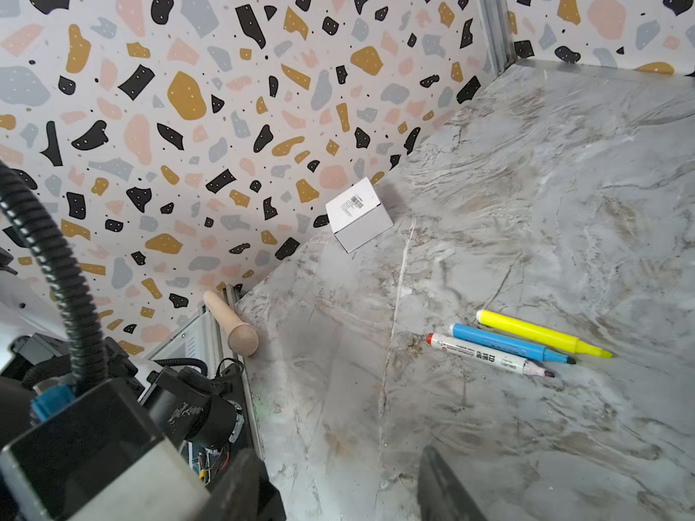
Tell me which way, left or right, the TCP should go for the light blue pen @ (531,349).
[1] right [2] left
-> [1]
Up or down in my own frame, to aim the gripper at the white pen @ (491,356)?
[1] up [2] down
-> [2]
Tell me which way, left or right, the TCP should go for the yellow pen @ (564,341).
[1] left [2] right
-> [2]
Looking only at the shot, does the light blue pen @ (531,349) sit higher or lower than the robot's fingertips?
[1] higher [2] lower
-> [1]
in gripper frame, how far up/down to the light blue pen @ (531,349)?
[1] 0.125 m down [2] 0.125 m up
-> [1]
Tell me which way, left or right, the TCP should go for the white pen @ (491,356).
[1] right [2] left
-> [1]
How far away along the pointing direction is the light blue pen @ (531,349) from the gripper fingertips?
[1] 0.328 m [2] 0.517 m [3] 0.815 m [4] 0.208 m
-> [4]
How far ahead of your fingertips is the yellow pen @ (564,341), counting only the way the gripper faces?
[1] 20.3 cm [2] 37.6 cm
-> [1]
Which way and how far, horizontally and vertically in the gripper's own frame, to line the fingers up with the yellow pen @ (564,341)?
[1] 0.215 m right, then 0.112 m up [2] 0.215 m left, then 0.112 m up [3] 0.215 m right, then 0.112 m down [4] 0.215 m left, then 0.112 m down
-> [3]
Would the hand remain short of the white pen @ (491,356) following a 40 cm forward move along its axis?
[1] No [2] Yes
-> [1]
